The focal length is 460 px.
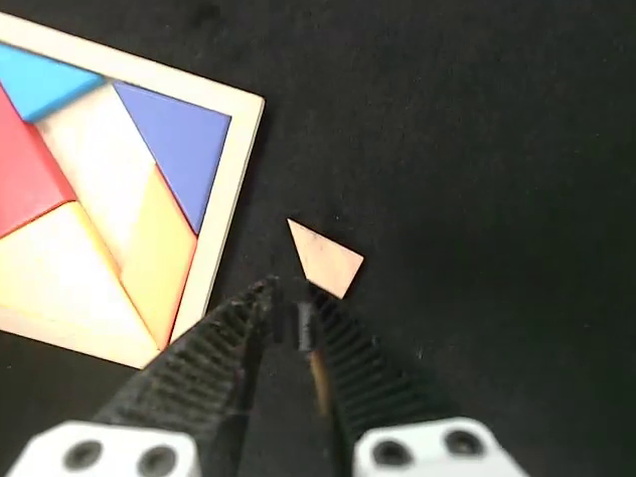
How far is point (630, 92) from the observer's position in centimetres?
19.2

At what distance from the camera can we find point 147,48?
6.95 inches

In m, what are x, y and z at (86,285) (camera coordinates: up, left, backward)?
(-0.019, 0.093, -0.183)

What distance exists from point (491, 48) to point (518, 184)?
5.6cm

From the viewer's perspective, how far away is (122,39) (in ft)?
0.576

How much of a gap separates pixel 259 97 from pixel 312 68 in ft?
0.082

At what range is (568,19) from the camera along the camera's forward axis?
0.186 m

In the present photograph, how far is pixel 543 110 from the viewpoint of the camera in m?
0.190

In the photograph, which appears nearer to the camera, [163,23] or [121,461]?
[121,461]

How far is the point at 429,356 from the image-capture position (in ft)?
0.659

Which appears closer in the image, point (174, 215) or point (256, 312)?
point (256, 312)

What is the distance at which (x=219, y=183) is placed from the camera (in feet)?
0.585

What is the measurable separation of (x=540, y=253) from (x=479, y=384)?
0.208 ft

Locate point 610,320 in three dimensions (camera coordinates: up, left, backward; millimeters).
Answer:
(-36, -129, -205)

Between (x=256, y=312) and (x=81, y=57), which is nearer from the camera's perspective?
(x=256, y=312)

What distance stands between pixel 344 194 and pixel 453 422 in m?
0.120

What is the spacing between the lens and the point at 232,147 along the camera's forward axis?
17.7 centimetres
